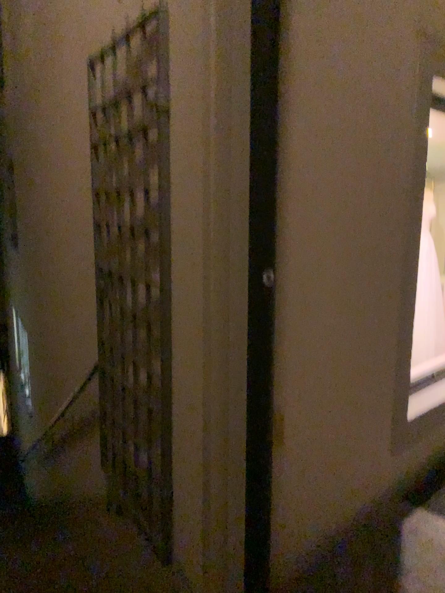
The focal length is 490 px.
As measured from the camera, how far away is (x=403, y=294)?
244cm

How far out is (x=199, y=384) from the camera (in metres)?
1.69

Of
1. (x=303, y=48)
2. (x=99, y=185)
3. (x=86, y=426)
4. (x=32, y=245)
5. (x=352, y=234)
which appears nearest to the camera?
(x=303, y=48)

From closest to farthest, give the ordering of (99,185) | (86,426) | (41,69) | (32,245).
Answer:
(99,185), (86,426), (41,69), (32,245)

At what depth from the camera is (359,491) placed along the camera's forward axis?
2.36 metres

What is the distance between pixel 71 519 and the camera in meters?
2.22

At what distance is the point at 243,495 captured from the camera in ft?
5.39

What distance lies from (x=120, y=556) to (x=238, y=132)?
1692 mm

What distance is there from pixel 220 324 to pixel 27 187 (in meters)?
3.46

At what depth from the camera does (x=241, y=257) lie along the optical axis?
1.49m

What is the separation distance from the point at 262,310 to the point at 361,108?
3.21ft

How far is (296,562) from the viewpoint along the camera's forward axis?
6.50ft

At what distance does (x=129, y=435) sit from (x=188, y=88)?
1.62 meters

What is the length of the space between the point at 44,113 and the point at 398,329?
343 centimetres

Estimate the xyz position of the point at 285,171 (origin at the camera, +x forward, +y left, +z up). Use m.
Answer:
(1.67, -0.22, 0.40)

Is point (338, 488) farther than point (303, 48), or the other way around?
point (338, 488)

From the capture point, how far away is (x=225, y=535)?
67.9 inches

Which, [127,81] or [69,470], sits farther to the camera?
[69,470]

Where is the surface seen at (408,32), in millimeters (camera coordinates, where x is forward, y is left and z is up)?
(2105, -798, 1104)

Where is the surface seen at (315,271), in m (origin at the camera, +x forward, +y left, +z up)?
(1.88, -0.36, 0.07)

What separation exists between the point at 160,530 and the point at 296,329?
107 cm

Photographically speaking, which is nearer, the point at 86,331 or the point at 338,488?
the point at 338,488

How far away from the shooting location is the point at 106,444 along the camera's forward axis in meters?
2.86
